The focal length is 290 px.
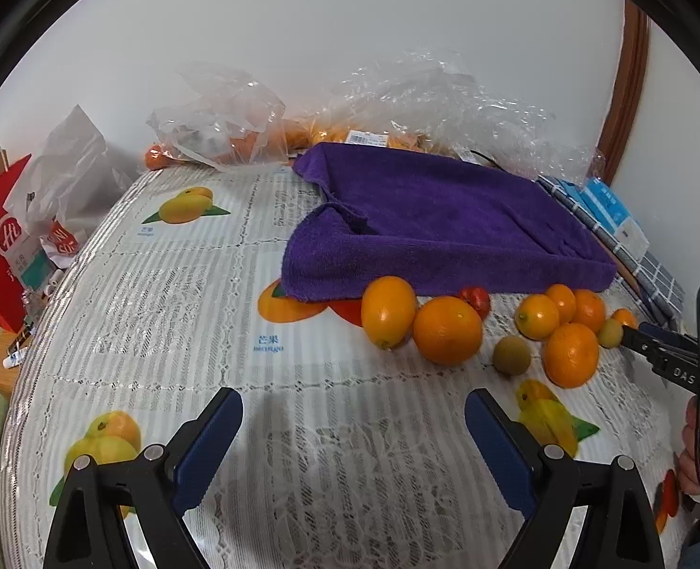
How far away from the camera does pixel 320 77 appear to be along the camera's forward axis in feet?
1.266

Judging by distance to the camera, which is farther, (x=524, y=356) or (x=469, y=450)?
(x=524, y=356)

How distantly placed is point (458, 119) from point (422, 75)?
0.327 ft

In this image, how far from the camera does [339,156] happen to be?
31.0cm

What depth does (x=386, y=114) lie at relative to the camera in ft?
1.333

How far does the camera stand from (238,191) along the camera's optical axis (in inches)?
10.97

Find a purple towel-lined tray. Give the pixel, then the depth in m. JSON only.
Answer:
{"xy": [435, 228], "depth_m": 0.258}

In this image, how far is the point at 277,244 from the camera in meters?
0.218

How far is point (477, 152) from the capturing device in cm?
41.0

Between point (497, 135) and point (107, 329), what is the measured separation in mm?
616

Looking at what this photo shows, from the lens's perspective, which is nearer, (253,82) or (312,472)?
(312,472)

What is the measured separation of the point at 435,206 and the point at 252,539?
1.020 feet

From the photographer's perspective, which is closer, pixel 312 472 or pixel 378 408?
pixel 312 472

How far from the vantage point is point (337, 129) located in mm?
389

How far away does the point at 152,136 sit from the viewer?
385 millimetres

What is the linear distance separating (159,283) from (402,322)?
0.549 feet

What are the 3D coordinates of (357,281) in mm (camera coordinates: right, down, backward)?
(5, -2, -181)

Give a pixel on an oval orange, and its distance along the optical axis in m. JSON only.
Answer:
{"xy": [388, 311], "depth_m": 0.152}

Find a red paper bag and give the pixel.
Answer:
[4, 238]

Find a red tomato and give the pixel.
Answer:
(474,298)

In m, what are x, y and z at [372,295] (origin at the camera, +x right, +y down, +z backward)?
(0.013, 0.006, -0.159)
